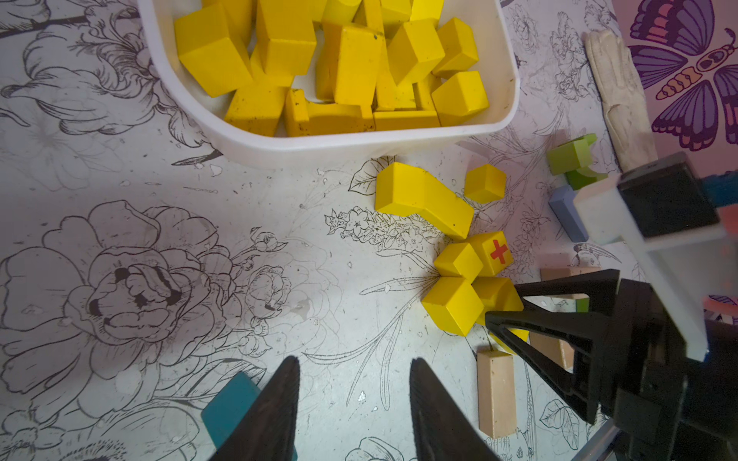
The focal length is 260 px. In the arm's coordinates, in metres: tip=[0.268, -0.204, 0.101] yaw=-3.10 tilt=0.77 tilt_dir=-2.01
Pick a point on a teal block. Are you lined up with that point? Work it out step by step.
Teal block: at (228, 403)
Spot straight below the gripper: (301, 330)
Offset right in the picture ≈ -0.042 m
Offset up in the picture ≈ -0.033 m
Picture right, in the arm's axes = (cos(yaw), sin(yaw)) = (cos(-3.10), sin(-3.10)) = (-0.999, -0.042)
Picture up, in the arm's axes = (-sin(yaw), cos(yaw)) = (0.042, -0.999)
Move = offset right · picture right + offset up · picture up = -0.042 · (-0.999, -0.042) + (-0.033) · (0.042, -0.999) = (0.041, 0.035) m
Target = tip + move = (0.268, -0.204) + (0.041, 0.035) = (0.309, -0.169) m
Length of the move = √(0.041² + 0.035²) = 0.054 m
Lined up (within 0.02 m)? 0.054 ≥ 0.02, so no
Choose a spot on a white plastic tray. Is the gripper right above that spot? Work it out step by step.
White plastic tray: at (339, 145)
Spot straight below the gripper: (301, 330)
Offset right in the picture ≈ 0.001 m
Offset up in the picture ≈ 0.097 m
Picture right, in the arm's axes = (cos(yaw), sin(yaw)) = (cos(-3.10), sin(-3.10)) = (-0.999, -0.042)
Picture up, in the arm's axes = (-sin(yaw), cos(yaw)) = (0.042, -0.999)
Move = offset right · picture right + offset up · picture up = 0.001 · (-0.999, -0.042) + 0.097 · (0.042, -0.999) = (0.003, -0.097) m
Target = tip + move = (0.268, -0.204) + (0.003, -0.097) = (0.271, -0.301) m
Length of the move = √(0.003² + (-0.097)²) = 0.097 m
Lined up (within 0.02 m)? 0.097 ≥ 0.02, so no
